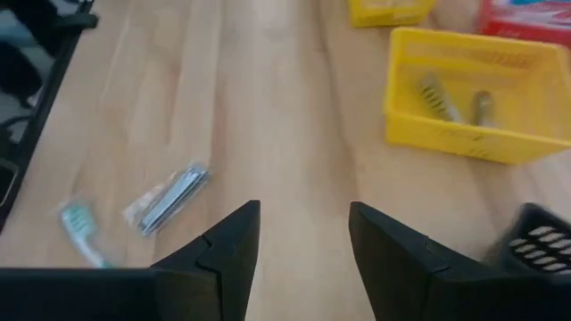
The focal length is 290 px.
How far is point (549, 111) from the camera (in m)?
0.255
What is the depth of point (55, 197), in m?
0.282
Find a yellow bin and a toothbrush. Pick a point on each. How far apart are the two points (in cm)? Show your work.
Yellow bin: at (516, 69), depth: about 28.5 cm
Toothbrush: at (78, 221), depth: about 26.4 cm
Gap across the image: about 44.4 cm
Depth gap = 28.5 - 26.4 = 2.1 cm
Total distance = sqrt(gap across the image^2 + depth gap^2) = sqrt(44.4^2 + 2.1^2) = 44.4 cm
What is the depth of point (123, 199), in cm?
27.7
